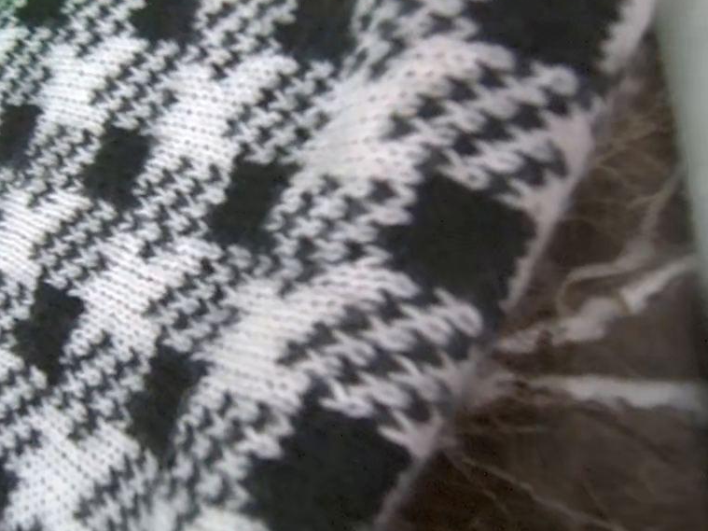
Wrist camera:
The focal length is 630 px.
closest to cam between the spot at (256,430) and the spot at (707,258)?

spot at (256,430)

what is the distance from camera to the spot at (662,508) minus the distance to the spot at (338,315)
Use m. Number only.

0.043

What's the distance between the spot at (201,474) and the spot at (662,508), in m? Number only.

0.089

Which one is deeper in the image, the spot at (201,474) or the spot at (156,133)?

spot at (156,133)

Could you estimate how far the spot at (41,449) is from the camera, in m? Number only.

0.120

